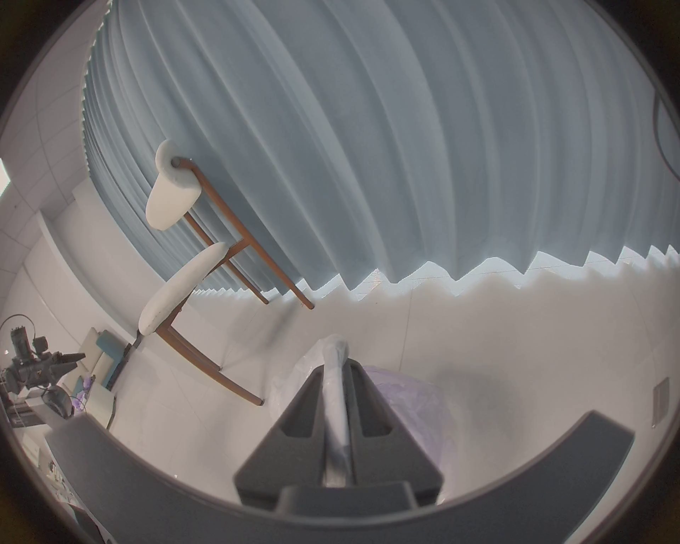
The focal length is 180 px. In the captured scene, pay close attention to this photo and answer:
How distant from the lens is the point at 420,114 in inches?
10.70

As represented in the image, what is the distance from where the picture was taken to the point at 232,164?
49.8 cm

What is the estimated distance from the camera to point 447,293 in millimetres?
519

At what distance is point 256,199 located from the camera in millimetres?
571

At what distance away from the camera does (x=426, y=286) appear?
22.80 inches

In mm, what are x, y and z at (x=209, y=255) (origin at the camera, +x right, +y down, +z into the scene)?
(-376, -49, 459)

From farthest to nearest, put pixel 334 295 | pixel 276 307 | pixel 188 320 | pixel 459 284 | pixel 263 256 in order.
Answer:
pixel 188 320, pixel 276 307, pixel 334 295, pixel 263 256, pixel 459 284

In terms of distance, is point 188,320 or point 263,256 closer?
point 263,256

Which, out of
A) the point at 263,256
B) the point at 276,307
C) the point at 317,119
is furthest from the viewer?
the point at 276,307

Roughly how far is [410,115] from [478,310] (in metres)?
0.512

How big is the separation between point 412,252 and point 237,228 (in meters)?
0.570

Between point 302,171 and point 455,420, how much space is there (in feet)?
2.348

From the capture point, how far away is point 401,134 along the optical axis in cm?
36.1

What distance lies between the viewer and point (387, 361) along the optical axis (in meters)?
0.462

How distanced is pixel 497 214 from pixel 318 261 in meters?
0.648

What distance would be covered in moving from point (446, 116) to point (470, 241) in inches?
12.44

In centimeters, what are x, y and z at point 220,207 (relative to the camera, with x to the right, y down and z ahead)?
(-36.6, -20.2, 48.5)

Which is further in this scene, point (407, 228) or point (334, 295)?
point (334, 295)

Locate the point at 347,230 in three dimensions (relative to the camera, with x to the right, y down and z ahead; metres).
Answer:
(0.028, -0.139, 0.596)

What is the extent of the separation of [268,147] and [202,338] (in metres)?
1.235

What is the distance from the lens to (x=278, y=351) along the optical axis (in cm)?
67.0

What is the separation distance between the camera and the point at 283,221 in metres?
0.640

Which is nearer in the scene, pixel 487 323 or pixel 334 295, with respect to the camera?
pixel 487 323
